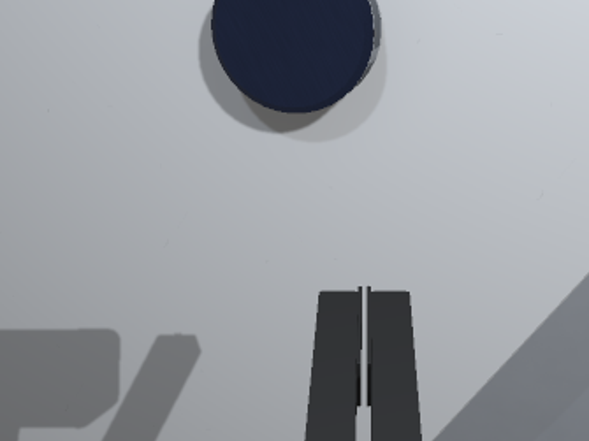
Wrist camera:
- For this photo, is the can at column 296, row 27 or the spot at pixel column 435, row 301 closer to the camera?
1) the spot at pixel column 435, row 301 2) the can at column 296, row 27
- 2) the can at column 296, row 27
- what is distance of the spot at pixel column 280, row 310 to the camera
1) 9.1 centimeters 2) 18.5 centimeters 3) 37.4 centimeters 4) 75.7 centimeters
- 3) 37.4 centimeters
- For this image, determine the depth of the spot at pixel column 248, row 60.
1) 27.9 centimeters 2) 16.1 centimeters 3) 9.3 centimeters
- 1) 27.9 centimeters
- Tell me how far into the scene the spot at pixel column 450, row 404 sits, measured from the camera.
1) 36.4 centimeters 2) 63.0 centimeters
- 1) 36.4 centimeters
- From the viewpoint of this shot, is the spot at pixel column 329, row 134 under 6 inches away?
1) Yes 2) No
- 2) No
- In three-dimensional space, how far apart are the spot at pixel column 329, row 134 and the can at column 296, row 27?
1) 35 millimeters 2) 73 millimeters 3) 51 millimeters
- 2) 73 millimeters
